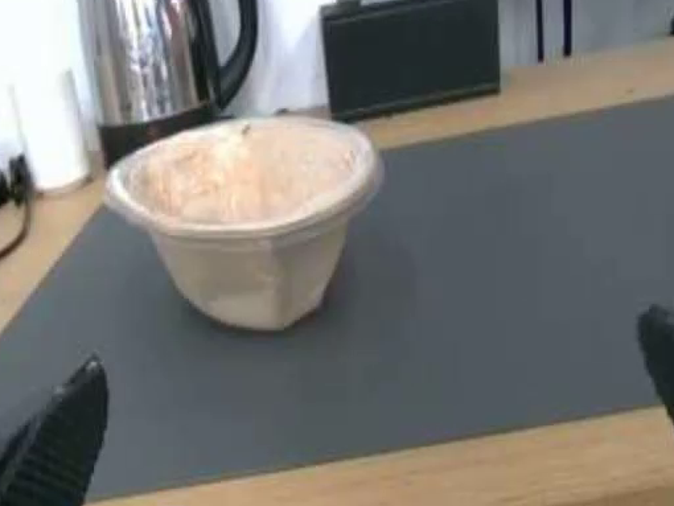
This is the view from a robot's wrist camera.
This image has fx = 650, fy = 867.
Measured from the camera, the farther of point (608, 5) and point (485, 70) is point (608, 5).
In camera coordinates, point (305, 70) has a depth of 88.3 centimetres.
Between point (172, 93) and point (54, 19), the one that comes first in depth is point (172, 93).
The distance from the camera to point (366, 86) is 77.8 centimetres.
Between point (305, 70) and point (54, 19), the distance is 34.4 centimetres.
